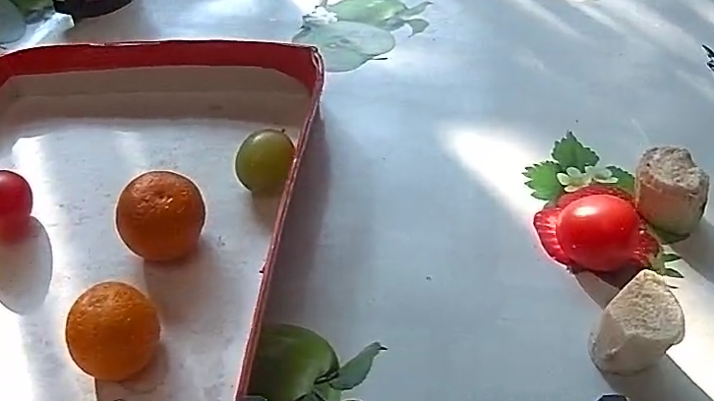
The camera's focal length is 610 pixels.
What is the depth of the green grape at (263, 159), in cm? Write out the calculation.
Real size ≈ 2.8 cm
Endpoints: (253, 192), (274, 129)
Size in the image = √((274 − 253)² + (192 − 129)²) = 66 px
Depth = focal length × real size ÷ size in the image = 610 × 2.8 ÷ 66 = 25.9 cm
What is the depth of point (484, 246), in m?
0.253
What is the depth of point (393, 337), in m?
0.222
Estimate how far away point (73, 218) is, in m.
0.242
